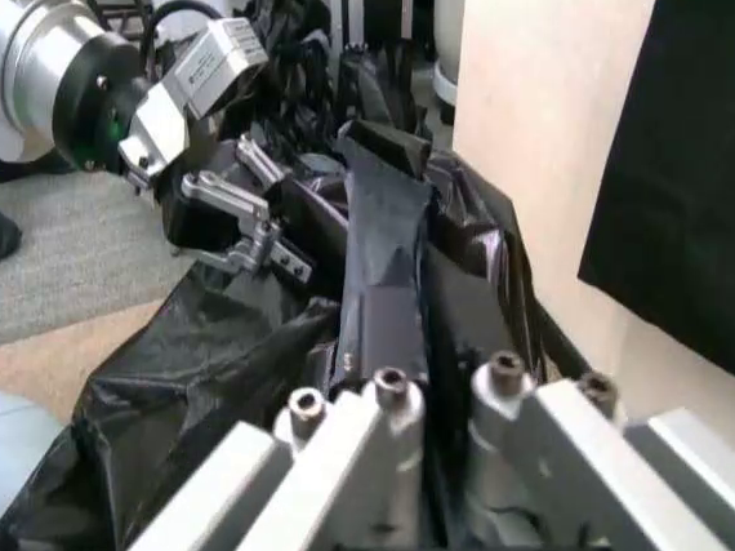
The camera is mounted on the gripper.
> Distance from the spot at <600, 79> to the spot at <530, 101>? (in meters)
0.133 meters.
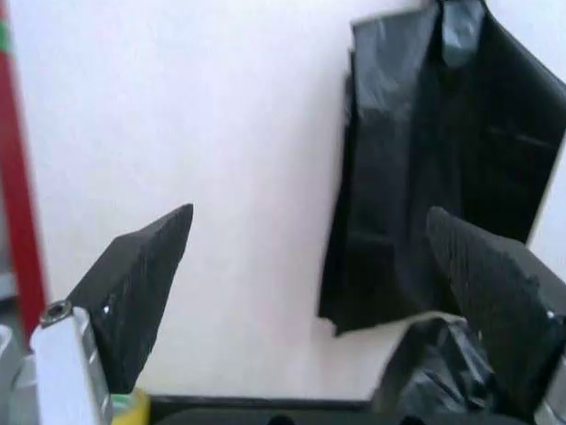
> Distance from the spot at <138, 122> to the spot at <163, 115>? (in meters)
0.037 meters.
